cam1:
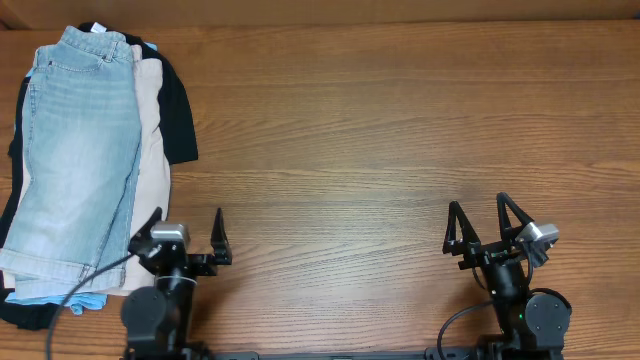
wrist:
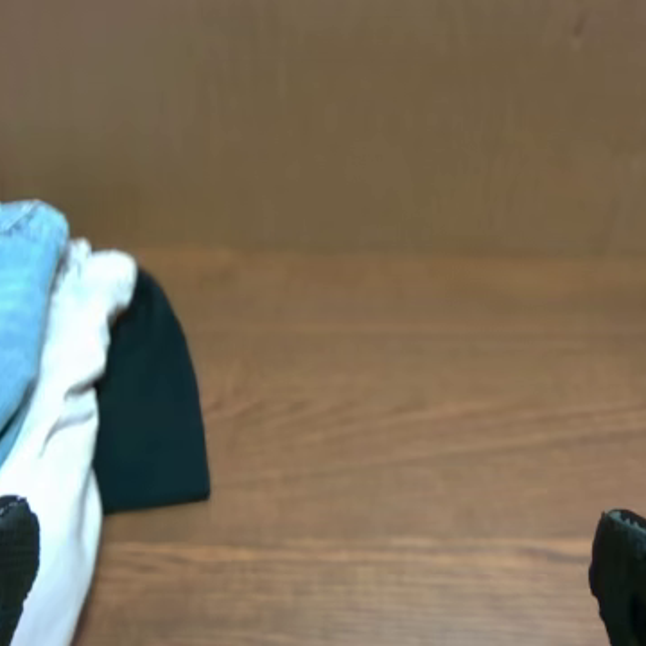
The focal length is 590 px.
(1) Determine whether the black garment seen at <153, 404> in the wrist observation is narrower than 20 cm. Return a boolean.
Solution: true
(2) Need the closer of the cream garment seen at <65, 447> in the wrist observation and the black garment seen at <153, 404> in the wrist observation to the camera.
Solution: the cream garment
